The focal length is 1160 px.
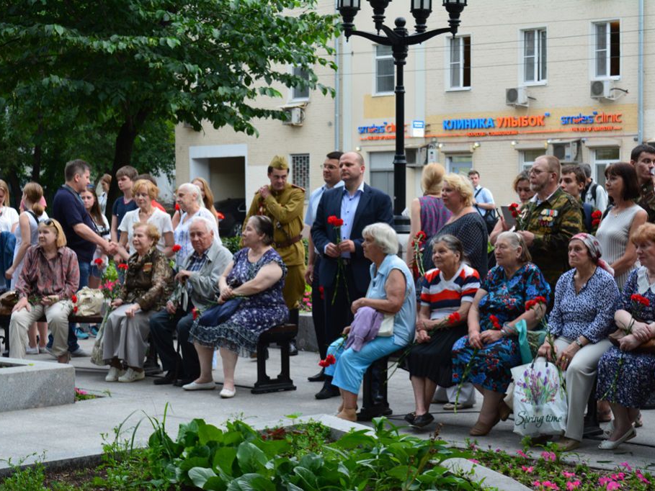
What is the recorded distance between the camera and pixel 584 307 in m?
8.17

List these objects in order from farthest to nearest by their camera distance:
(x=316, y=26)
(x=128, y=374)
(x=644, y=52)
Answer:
(x=644, y=52) > (x=316, y=26) > (x=128, y=374)

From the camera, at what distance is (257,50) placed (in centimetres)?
2078

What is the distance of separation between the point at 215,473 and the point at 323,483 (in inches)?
22.2

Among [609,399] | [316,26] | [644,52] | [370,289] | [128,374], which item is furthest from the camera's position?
[644,52]

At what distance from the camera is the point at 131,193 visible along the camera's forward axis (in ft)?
45.6

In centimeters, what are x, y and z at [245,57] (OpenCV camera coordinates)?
(-146, -334, 2065)

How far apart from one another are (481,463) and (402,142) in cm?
845

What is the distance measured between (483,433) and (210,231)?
3841 mm

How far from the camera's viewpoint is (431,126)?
120 ft

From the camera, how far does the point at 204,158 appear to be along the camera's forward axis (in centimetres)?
4285

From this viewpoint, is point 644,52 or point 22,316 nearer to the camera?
point 22,316

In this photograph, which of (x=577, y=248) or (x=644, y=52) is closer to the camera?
(x=577, y=248)

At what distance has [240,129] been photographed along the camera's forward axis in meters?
21.3

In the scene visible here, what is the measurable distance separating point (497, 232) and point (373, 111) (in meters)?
26.3

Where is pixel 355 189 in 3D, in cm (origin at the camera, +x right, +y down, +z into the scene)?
(25, -50, 1037)

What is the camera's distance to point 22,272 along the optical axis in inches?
472

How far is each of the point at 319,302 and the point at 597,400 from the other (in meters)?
3.62

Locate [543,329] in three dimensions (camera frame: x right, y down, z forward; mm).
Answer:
(1574, 611, 8456)

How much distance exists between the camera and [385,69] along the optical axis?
37.6 metres

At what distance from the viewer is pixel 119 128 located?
75.0 feet

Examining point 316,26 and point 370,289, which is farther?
point 316,26

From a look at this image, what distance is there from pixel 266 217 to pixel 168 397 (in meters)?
1.85
